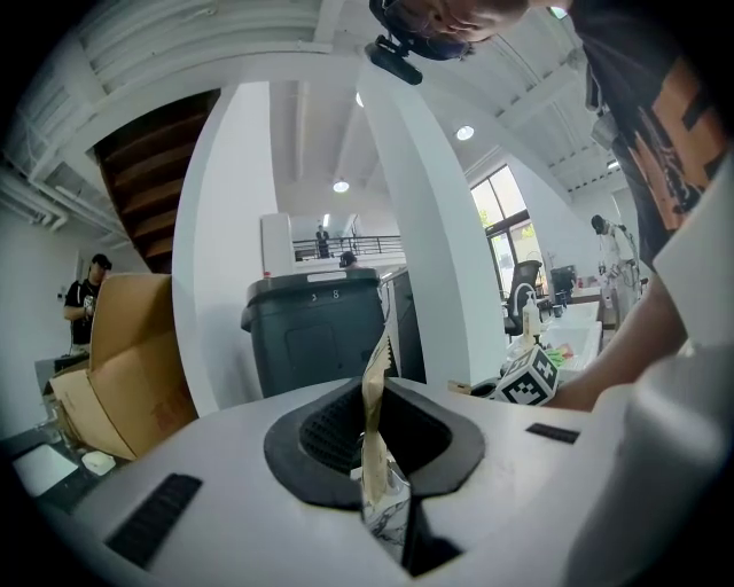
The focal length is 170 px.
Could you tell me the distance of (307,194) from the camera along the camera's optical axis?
5.261 meters

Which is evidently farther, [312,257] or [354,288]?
[312,257]

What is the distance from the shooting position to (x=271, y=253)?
4.712ft

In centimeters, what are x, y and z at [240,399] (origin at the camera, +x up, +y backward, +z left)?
(-44.3, -54.5, 52.1)

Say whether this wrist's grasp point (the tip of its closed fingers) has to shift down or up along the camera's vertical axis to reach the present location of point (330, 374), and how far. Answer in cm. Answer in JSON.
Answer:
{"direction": "down", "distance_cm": 23.2}

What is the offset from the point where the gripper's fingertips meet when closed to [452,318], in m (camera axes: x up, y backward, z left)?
(-0.026, -0.376, -0.249)

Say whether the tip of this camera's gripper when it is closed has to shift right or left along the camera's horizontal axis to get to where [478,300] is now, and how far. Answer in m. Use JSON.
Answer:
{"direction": "right", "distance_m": 0.326}

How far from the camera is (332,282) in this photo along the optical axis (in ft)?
1.915

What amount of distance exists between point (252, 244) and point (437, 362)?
1.408 metres

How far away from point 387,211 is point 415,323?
607.0 cm

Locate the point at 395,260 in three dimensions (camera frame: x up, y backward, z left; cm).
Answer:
(115.7, -629.0, -103.4)

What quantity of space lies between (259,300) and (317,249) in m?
5.716

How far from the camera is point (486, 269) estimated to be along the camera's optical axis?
0.491m

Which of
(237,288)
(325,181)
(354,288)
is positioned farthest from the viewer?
(325,181)

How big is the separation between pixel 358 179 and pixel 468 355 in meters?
6.500

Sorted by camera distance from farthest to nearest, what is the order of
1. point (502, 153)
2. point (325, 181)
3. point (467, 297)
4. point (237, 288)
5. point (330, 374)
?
point (325, 181) > point (502, 153) > point (237, 288) > point (330, 374) > point (467, 297)

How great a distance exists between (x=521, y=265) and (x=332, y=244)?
5.650 m

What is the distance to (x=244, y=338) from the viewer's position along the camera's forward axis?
76.7 centimetres

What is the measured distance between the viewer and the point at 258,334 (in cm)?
51.5

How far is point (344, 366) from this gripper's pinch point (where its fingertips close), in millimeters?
526

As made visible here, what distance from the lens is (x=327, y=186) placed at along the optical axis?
5357mm

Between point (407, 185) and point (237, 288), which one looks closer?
point (407, 185)

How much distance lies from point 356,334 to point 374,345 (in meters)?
0.094

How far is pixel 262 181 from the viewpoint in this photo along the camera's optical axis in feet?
4.960

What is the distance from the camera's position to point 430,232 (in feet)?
1.690

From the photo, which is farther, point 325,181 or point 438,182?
point 325,181

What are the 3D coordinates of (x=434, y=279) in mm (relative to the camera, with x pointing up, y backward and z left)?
(42, -544, -219)
